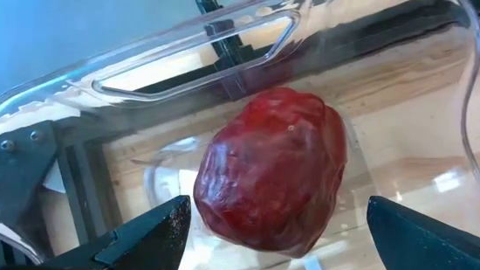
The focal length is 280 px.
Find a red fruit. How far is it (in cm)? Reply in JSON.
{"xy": [273, 170], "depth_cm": 11.6}
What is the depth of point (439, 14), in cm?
18.0
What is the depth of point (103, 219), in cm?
18.0
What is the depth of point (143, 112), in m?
0.19
